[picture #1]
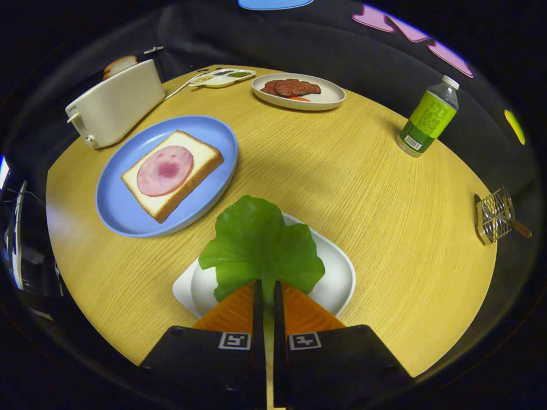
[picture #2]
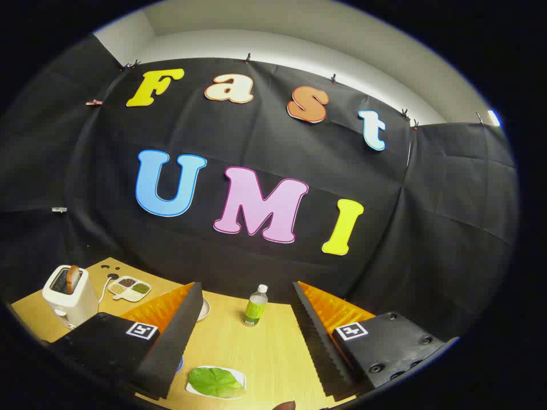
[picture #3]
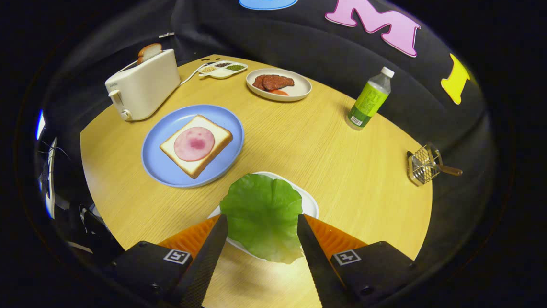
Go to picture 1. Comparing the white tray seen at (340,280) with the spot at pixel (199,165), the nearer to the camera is the white tray seen at (340,280).
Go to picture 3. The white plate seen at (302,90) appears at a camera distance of 44.7 cm.
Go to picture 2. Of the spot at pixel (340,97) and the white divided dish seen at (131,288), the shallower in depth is the white divided dish seen at (131,288).
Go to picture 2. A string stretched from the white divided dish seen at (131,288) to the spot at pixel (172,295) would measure 70.3 cm.
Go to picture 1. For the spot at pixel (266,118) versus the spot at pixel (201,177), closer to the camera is the spot at pixel (201,177).
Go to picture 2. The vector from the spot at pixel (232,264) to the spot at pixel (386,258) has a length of 79.8 cm.
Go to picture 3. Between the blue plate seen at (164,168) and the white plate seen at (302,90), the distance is 43.9 cm.
